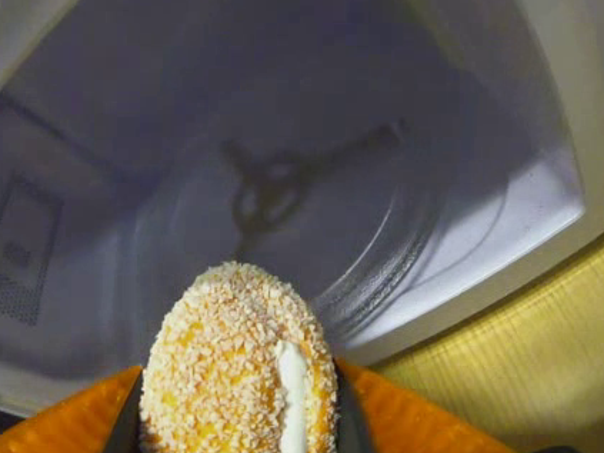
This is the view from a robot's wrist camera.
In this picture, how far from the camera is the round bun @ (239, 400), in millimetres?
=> 107 mm.
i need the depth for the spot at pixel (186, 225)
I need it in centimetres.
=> 29.7 cm.
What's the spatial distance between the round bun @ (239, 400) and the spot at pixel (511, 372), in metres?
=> 0.143 m.
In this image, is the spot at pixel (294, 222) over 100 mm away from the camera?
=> Yes.
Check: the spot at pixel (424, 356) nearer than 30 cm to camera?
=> Yes.
